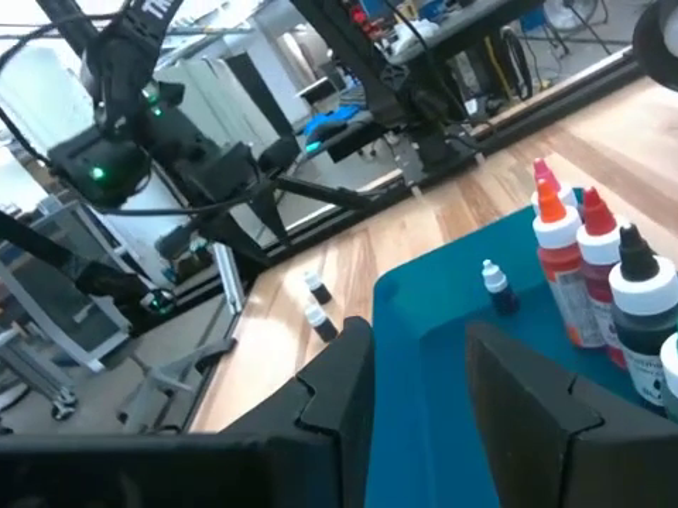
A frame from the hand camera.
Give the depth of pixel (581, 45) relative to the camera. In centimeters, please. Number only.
332.7
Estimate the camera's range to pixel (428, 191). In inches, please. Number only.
27.8
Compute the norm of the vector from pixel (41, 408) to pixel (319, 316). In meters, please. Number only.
3.828
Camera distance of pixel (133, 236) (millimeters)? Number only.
3957
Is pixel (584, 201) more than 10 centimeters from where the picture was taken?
yes
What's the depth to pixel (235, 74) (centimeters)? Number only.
495.4
